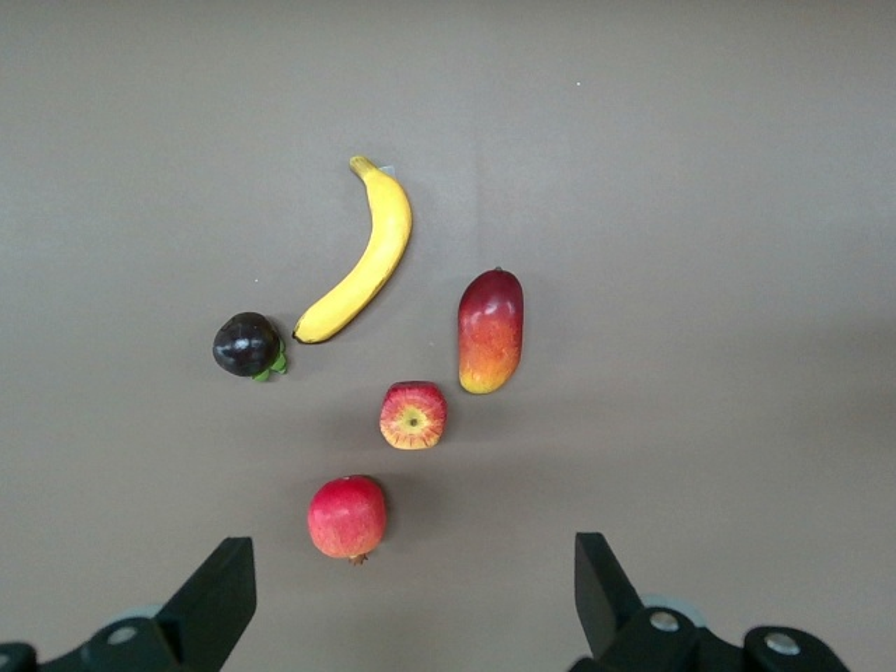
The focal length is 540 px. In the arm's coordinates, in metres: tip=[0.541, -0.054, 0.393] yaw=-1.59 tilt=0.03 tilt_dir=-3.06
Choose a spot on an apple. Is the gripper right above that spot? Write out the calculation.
Apple: pixel (415, 406)
Where the gripper would land: (441, 356)
Gap right in the image: about -0.025 m
Gap up in the image: about -0.037 m
Image right, in the arm's axes = (cos(yaw), sin(yaw)) = (cos(-1.59), sin(-1.59)) = (-0.019, -1.000)
Image up, in the arm's axes = (-sin(yaw), cos(yaw)) = (1.000, -0.019)
Move = gap right * image right + gap up * image up = -0.025 * (-0.019, -1.000) + (-0.037) * (1.000, -0.019) = (-0.037, 0.026) m
Goal = tip + move = (0.541, -0.054) + (-0.037, 0.026) = (0.504, -0.028) m
Distance to move = sqrt((-0.037)^2 + 0.026^2) = 0.045 m
Lined up (within 0.02 m)? 0.045 >= 0.02, so no
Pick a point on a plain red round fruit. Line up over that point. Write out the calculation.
Plain red round fruit: pixel (346, 511)
Where the gripper would land: (441, 356)
Gap right in the image: about -0.093 m
Gap up in the image: about -0.137 m
Image right, in the arm's axes = (cos(yaw), sin(yaw)) = (cos(-1.59), sin(-1.59)) = (-0.019, -1.000)
Image up, in the arm's axes = (-sin(yaw), cos(yaw)) = (1.000, -0.019)
Move = gap right * image right + gap up * image up = -0.093 * (-0.019, -1.000) + (-0.137) * (1.000, -0.019) = (-0.135, 0.096) m
Goal = tip + move = (0.541, -0.054) + (-0.135, 0.096) = (0.406, 0.042) m
Distance to move = sqrt((-0.135)^2 + 0.096^2) = 0.166 m
Lined up to begin with (within 0.02 m)? 0.166 >= 0.02, so no
